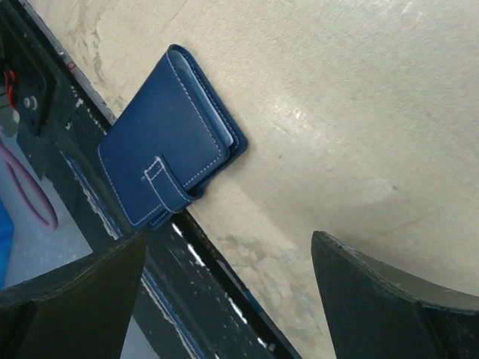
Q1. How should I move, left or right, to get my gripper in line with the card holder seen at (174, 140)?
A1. Hmm, left.

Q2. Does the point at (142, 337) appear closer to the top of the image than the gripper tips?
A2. No.

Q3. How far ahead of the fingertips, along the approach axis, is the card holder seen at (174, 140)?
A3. Roughly 0.066 m ahead of the tips.

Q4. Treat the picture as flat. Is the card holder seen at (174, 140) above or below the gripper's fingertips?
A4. The card holder seen at (174, 140) appears above the gripper's fingertips in the picture.

